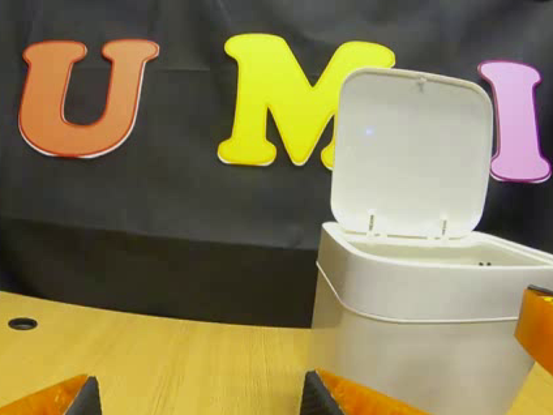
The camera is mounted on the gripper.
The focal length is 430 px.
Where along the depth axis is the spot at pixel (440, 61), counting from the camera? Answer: Somewhere near 78.3 cm.
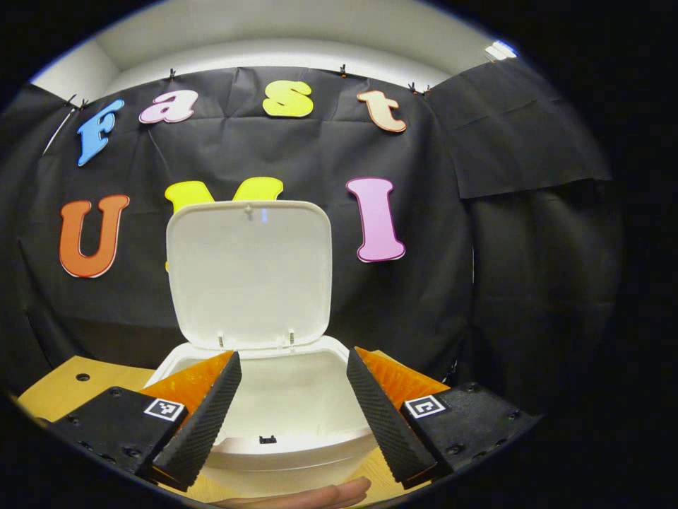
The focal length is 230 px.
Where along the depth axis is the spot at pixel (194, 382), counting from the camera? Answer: Somewhere near 8.1 cm.
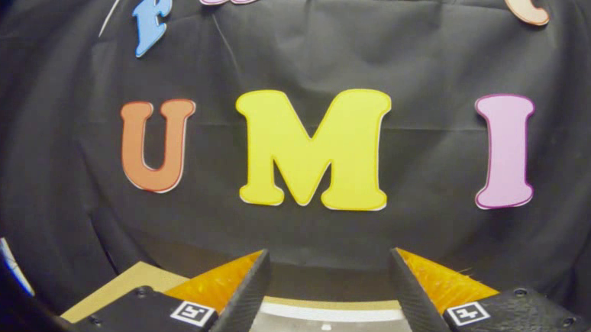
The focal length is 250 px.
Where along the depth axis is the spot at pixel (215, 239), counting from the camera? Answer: Somewhere near 62.7 cm.
